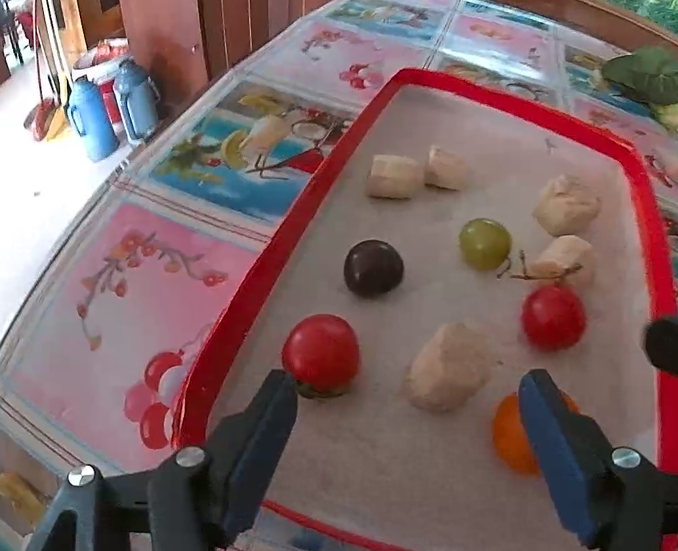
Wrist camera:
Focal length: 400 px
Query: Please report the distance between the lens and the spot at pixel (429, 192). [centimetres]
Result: Maybe 23.2 centimeters.
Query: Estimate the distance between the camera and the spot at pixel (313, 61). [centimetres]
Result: Roughly 32.6 centimeters.
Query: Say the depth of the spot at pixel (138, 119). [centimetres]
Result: Roughly 135.0 centimeters.
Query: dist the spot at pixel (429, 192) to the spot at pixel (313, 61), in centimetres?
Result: I get 18.9 centimeters.
